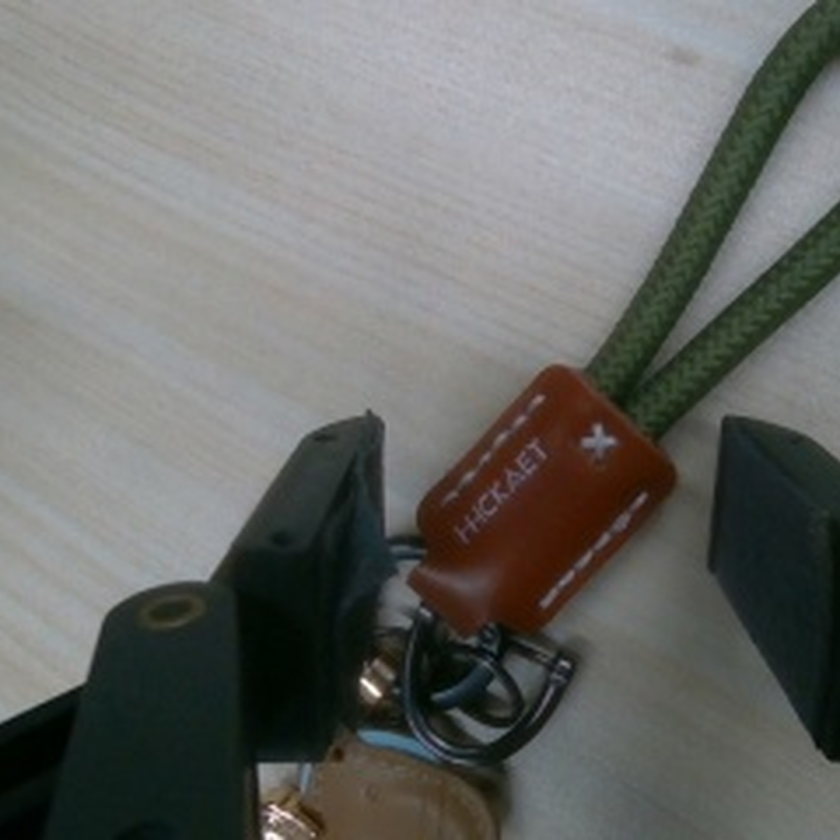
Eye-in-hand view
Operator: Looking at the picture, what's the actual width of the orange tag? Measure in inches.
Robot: The orange tag has a width of 1.0 in.
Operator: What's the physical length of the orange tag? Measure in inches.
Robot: The overall length of the orange tag works out to 1.6 in.
